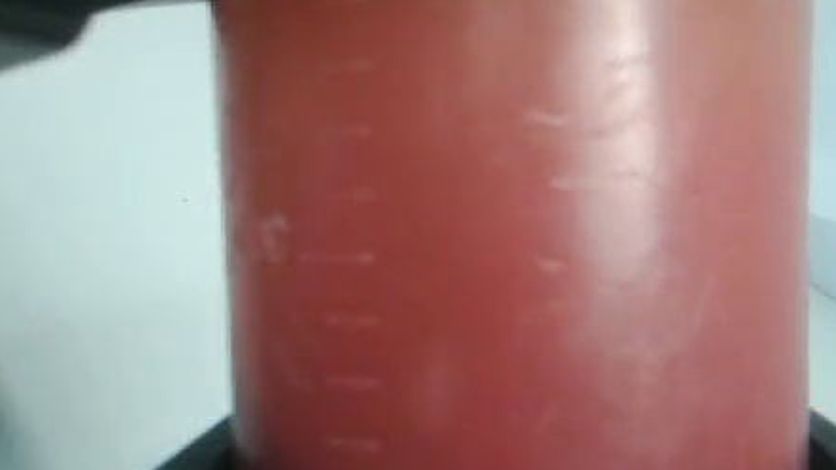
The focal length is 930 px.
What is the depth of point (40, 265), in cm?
42.0
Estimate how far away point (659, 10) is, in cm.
8.1
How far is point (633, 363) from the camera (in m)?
0.080
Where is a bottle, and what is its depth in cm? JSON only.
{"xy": [508, 314], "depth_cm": 7.8}
